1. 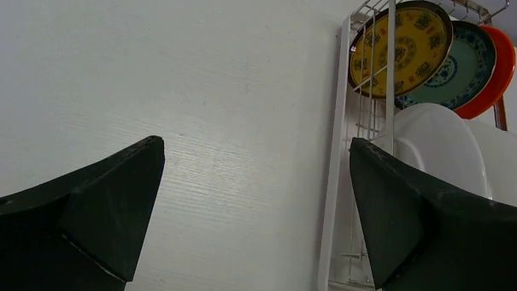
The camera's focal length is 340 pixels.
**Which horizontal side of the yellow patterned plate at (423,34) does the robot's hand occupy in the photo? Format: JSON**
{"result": "left"}

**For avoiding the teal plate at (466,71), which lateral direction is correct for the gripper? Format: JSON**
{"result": "left"}

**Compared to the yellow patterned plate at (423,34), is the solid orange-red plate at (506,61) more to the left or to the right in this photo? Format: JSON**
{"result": "right"}

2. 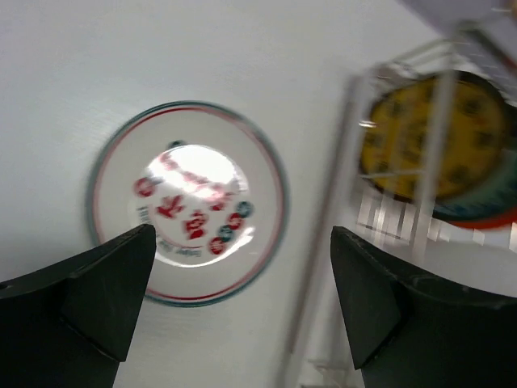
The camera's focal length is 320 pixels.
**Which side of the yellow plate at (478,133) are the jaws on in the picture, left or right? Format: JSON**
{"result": "left"}

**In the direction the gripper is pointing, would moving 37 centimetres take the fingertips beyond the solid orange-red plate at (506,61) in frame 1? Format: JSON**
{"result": true}

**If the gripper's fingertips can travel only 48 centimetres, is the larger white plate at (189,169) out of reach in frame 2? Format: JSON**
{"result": false}

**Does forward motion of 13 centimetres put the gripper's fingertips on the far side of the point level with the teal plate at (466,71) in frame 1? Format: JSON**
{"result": false}

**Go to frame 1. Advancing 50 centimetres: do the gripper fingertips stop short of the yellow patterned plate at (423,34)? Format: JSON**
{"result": false}

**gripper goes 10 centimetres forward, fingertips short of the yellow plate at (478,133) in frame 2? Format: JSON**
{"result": true}

